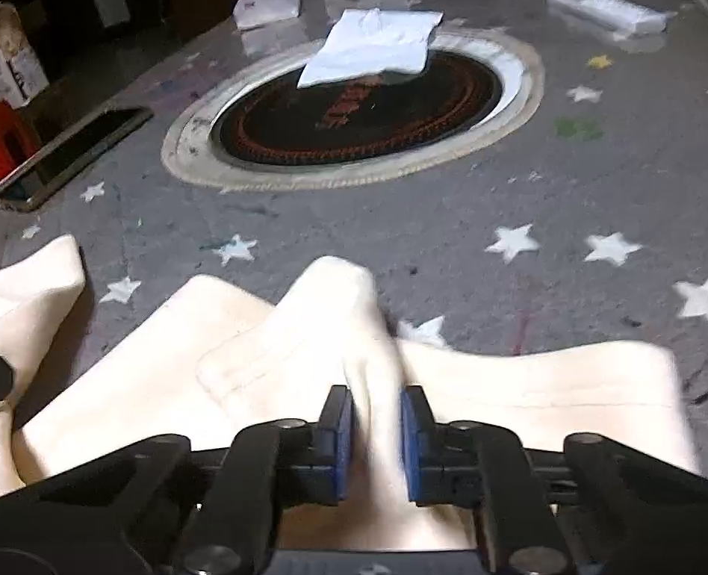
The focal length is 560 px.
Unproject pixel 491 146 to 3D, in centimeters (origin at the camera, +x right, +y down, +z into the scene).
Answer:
(8.5, -8.7, 32.8)

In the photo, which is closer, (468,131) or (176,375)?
(176,375)

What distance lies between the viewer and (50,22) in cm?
380.6

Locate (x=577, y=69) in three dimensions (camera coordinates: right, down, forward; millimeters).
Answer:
(180, -176, 399)

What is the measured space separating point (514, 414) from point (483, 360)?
26mm

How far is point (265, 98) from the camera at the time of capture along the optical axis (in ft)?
1.56

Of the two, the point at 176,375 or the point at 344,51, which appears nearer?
the point at 176,375

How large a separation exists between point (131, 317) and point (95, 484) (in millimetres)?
211

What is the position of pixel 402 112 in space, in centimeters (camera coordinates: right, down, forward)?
(3.5, -13.0, 39.8)

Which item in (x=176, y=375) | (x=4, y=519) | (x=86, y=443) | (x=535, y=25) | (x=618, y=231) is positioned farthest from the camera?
(x=535, y=25)

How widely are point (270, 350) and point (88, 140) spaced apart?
1.309 feet

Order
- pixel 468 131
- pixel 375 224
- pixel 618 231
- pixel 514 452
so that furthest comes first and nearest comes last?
pixel 468 131 → pixel 375 224 → pixel 618 231 → pixel 514 452

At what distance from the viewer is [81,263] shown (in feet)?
1.01

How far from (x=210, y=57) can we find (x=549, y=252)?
0.54 meters

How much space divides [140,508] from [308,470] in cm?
3.3

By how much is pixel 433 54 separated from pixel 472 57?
41 millimetres

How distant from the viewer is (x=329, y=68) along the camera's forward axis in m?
0.49

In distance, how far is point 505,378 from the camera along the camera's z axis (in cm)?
17.0

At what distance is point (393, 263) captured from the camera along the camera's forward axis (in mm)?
263

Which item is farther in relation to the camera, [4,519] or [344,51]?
[344,51]

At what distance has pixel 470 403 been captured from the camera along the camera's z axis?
16.6 centimetres

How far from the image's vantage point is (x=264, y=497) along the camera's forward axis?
0.239ft

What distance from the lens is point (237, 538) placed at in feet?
0.20
